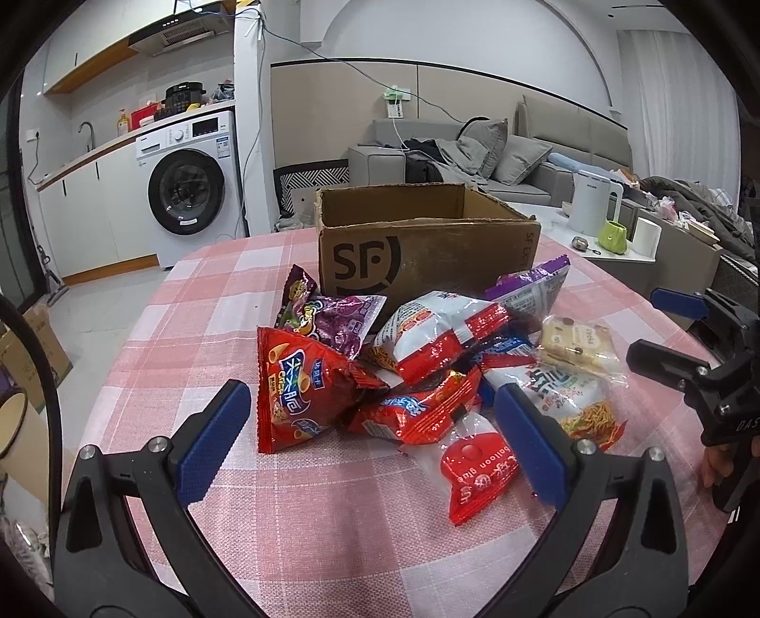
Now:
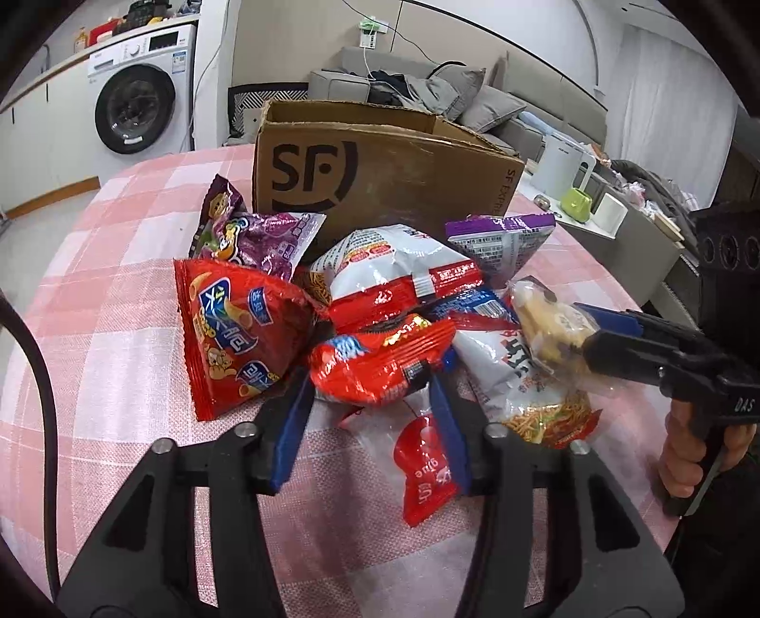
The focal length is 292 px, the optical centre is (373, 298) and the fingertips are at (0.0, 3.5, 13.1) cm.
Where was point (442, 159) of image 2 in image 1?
[468, 237]
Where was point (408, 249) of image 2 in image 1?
[445, 309]
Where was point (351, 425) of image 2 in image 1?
[407, 450]
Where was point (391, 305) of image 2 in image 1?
[443, 355]
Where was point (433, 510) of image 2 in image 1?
[476, 512]
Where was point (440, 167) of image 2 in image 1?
[467, 244]
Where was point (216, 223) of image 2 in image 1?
[295, 305]
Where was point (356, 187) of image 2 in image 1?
[401, 271]
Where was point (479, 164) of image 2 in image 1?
[501, 234]
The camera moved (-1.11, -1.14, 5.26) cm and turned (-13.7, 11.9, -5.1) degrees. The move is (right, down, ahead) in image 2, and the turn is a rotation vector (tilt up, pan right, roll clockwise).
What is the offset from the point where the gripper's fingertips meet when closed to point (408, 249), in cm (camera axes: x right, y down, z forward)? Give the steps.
In image 1: (445, 309)
Lens distortion: small
With the camera's turn undone = (445, 309) rotated by (13.7, -11.9, 5.1) degrees = (385, 243)
Disparity in x = 385 - 408 = -23 px
Pixels from centre = 385 - 373 = 12 px
Depth = (focal length * move right - pixels from centre * move ahead) / disparity = (292 * (-1.11) - 12 * 5.26) / (-23) = (-324.12 - 63.12) / (-23) = -387.24 / (-23) = 16.8 cm
Right of the camera = (x - centre x) * depth / focal length = (408 - 373) * 16.8 / 292 = 2.0 cm
Down from the camera = (y - centre y) * depth / focal length = (249 - 298) * 16.8 / 292 = -2.8 cm
From the fingertips = (right, down, depth) - fingertips = (2.0, -2.8, 16.8) - (0.0, 3.5, 13.1) = (2.0, -6.3, 3.7) cm
Would the fingertips close on that exact spot? no
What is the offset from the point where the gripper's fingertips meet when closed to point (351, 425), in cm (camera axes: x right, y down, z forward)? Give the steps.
In image 1: (407, 450)
Lens distortion: too large to triangulate
Estimated depth ≈ 15.7 cm
Right of the camera ≈ -1.3 cm
Down from the camera ≈ 7.3 cm
From the fingertips = (right, down, depth) - fingertips = (-1.3, 7.3, 15.7) - (0.0, 3.5, 13.1) = (-1.3, 3.8, 2.6) cm
Would the fingertips close on that exact spot? no
